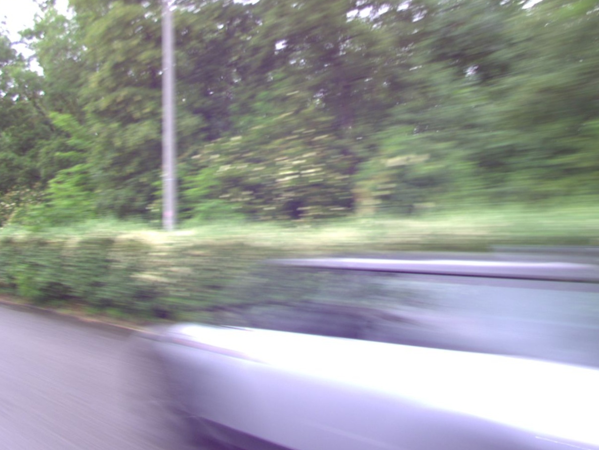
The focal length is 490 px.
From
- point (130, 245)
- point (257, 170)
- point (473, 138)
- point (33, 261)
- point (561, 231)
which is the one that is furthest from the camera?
point (257, 170)

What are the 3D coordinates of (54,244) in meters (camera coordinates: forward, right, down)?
(9.84, -4.95, 0.38)

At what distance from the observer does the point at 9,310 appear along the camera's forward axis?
10177 mm

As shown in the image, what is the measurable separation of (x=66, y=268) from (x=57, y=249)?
0.44m

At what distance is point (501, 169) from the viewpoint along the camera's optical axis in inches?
447

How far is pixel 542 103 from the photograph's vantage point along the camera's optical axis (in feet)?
36.3

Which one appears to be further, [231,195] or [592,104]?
[231,195]

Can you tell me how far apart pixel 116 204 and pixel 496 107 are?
1331 centimetres

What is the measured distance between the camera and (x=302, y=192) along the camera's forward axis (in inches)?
563

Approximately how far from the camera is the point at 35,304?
10.9 metres

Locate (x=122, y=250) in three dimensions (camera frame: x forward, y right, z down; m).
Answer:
(8.23, -2.98, 0.41)

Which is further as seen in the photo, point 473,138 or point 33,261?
point 473,138

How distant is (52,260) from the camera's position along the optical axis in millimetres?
9993

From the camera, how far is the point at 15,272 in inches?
436

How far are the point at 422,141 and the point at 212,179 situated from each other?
7.38 m

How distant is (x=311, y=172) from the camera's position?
14196mm

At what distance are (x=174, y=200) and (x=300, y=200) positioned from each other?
4.18m

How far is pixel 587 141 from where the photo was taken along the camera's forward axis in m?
10.1

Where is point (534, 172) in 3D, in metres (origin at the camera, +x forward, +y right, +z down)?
(10.56, 4.97, -1.08)

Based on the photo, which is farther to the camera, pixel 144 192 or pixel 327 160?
pixel 144 192

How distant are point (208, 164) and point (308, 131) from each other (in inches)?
171

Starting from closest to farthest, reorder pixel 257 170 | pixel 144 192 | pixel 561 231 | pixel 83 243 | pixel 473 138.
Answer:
pixel 561 231, pixel 83 243, pixel 473 138, pixel 257 170, pixel 144 192

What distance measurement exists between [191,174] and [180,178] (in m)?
0.92
